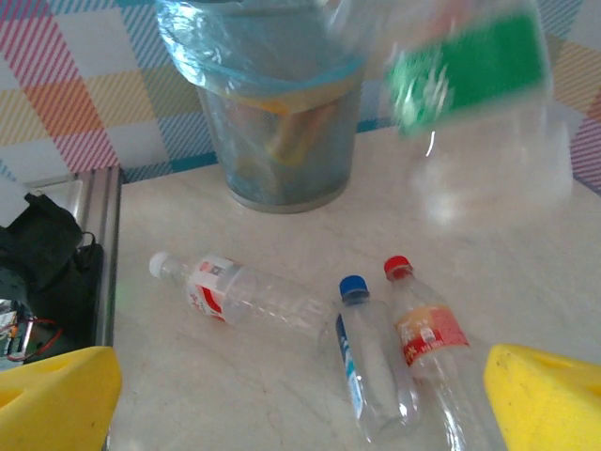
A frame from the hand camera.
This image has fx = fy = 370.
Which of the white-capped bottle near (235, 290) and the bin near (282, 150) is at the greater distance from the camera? The bin.
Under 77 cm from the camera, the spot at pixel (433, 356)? Yes.
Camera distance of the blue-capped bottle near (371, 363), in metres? 0.330 m.
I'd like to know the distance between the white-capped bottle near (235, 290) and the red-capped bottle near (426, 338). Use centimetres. 19.4 cm.
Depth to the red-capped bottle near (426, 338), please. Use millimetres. 335 mm.
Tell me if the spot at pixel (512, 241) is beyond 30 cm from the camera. Yes.
